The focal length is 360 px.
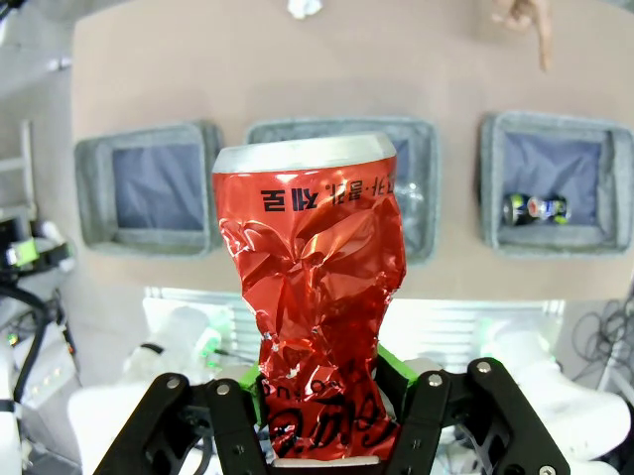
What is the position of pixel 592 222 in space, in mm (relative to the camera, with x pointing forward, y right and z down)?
(538, 512, -31)

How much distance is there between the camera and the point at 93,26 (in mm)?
574

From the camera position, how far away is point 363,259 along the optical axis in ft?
0.34

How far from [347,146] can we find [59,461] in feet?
13.56

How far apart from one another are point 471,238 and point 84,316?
2184 mm

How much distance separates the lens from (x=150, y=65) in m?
0.58

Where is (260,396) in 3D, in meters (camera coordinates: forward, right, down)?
(0.108, -0.018, 0.051)

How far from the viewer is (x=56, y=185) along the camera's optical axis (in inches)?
66.28

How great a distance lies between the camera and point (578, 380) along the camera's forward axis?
60.98 inches

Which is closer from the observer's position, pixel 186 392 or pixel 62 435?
pixel 186 392

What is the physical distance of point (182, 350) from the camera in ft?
2.44

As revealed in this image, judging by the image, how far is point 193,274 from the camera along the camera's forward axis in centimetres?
67.7

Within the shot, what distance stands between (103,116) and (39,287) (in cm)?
161.0

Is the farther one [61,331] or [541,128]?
[61,331]

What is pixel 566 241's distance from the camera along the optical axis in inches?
21.44

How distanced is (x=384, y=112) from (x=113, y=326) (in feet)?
6.47

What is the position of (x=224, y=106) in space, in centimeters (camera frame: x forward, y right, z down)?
(58.9, -15.9, -22.7)

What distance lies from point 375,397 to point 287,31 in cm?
59.2

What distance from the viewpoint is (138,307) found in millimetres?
1788

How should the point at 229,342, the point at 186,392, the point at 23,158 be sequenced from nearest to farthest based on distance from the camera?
the point at 186,392
the point at 229,342
the point at 23,158

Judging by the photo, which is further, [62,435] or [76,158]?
[62,435]

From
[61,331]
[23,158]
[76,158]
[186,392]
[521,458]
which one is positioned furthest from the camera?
[61,331]

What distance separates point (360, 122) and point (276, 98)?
0.15 metres
